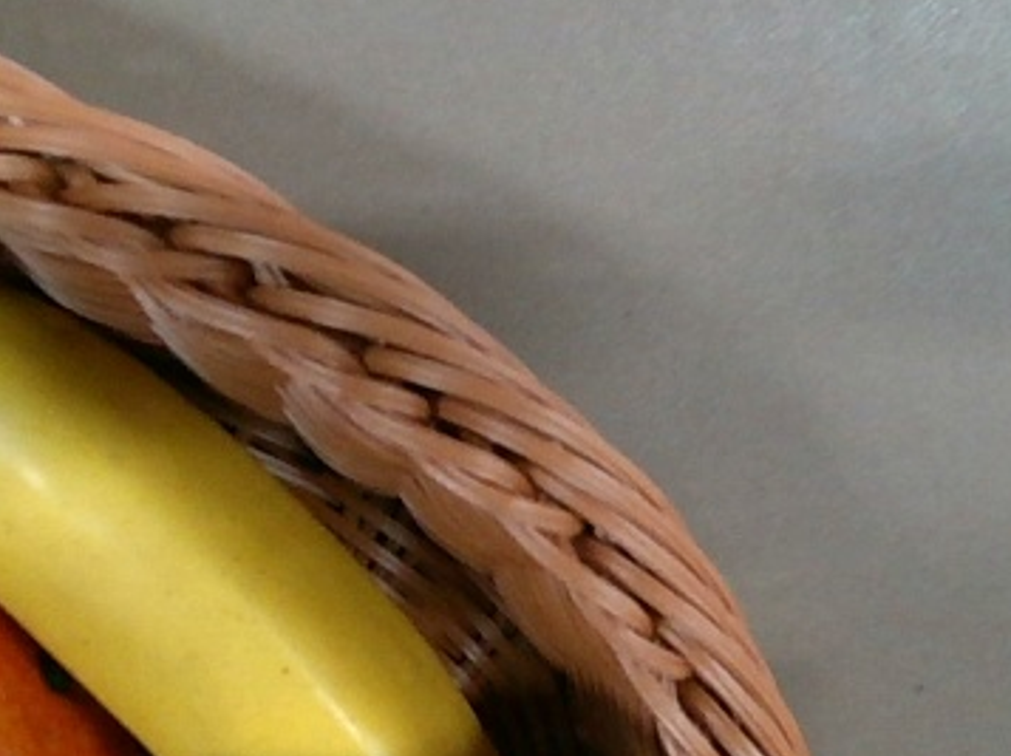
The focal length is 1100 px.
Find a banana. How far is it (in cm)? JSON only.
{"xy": [126, 530], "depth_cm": 14.2}
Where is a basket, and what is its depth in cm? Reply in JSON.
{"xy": [553, 576], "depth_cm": 13.8}
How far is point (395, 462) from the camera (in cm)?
13.9
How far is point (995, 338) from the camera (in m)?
0.186
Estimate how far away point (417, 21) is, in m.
0.174
